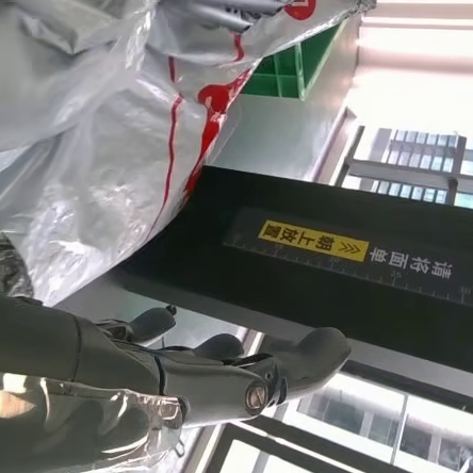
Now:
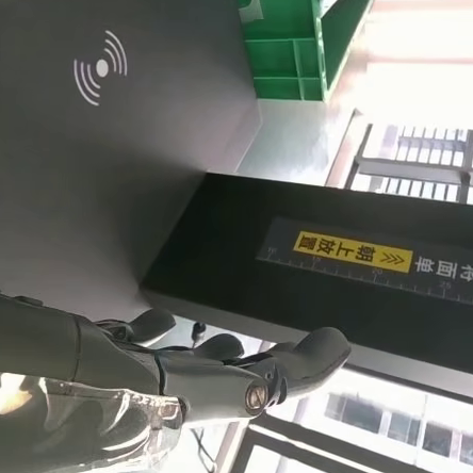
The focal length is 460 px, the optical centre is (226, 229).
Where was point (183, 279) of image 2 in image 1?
[154, 262]
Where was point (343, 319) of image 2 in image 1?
[301, 304]
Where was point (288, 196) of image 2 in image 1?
[258, 188]
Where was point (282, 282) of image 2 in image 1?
[246, 268]
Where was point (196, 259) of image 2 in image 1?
[167, 244]
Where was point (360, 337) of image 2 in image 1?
[314, 320]
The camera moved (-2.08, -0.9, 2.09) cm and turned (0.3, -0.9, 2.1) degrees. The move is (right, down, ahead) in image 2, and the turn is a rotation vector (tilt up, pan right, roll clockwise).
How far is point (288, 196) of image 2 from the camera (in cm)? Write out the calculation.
Match in image 1: (258, 188)
Lens distortion: small
Without the rotation = (258, 188) rotated by (-0.3, 0.9, -2.1) degrees = (264, 189)
Disparity in x = 264 - 288 = -24 px
Pixels from centre = 264 - 226 = 38 px
Depth = (focal length · move right - pixels from centre · move ahead) / disparity = (460 · (-2.08) - 38 · 2.09) / (-24) = (-956.8 - 79.42) / (-24) = -1036.22 / (-24) = 43.2 cm
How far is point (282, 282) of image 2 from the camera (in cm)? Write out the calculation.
Match in image 1: (246, 268)
Lens distortion: small
Without the rotation = (246, 268) rotated by (-0.3, 0.9, -2.1) degrees = (255, 270)
Disparity in x = 255 - 282 = -27 px
Pixels from centre = 255 - 226 = 29 px
Depth = (focal length · move right - pixels from centre · move ahead) / disparity = (460 · (-2.08) - 29 · 2.09) / (-27) = (-956.8 - 60.61) / (-27) = -1017.41 / (-27) = 37.7 cm
